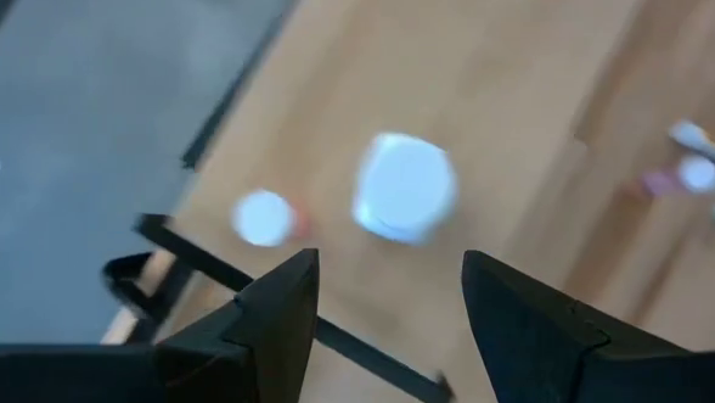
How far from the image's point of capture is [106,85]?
4.313 feet

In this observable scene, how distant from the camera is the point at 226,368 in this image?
4.9 centimetres

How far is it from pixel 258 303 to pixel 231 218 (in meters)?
0.189

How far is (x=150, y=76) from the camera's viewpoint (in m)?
1.308

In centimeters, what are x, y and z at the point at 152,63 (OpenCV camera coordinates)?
(-68.1, -45.8, 130.9)

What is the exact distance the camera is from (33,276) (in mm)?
1299

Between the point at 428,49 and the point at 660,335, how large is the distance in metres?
0.360

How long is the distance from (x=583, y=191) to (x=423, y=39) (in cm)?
24.5

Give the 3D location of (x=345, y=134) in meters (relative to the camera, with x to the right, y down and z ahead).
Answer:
(-0.007, -0.042, 0.249)

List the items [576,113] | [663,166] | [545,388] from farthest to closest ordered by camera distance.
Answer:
[663,166] → [576,113] → [545,388]

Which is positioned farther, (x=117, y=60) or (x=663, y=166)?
(x=117, y=60)

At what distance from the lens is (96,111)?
1.313 m

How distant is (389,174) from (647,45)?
389 mm

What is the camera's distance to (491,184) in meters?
0.244

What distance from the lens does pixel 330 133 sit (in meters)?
0.250

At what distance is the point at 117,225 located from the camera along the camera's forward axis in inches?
50.86

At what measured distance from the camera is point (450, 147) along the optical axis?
0.247m

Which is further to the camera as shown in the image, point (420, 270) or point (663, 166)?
point (663, 166)

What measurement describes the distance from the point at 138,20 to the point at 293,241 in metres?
1.425

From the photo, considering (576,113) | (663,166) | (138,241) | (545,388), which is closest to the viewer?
(545,388)

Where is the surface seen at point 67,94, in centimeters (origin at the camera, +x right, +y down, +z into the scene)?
(-97.4, -36.0, 132.1)

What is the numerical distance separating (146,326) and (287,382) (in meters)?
0.361

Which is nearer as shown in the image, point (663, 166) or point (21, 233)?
point (663, 166)
